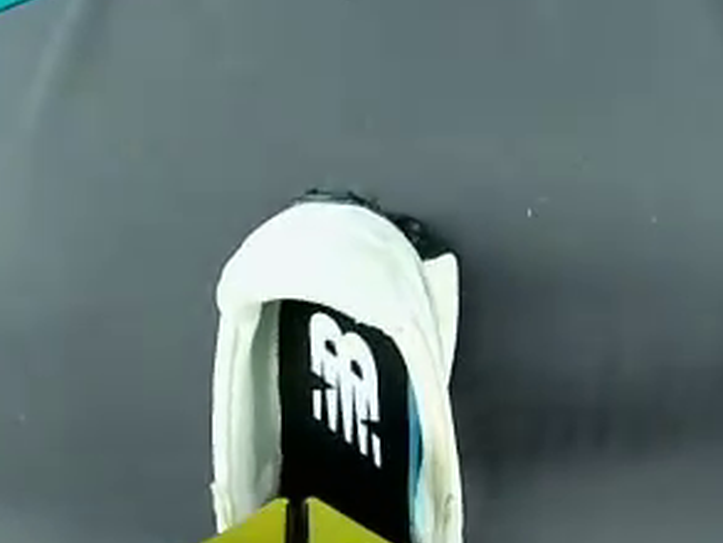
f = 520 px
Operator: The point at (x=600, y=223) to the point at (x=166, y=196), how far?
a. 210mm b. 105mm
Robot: a
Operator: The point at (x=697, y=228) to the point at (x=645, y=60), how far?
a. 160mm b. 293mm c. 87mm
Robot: c
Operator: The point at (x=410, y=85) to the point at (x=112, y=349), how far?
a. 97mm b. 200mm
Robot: b
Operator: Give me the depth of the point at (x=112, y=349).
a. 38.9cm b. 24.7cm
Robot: b
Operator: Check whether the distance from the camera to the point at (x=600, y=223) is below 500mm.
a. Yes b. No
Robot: a
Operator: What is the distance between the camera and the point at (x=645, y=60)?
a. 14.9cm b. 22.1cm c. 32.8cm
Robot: b
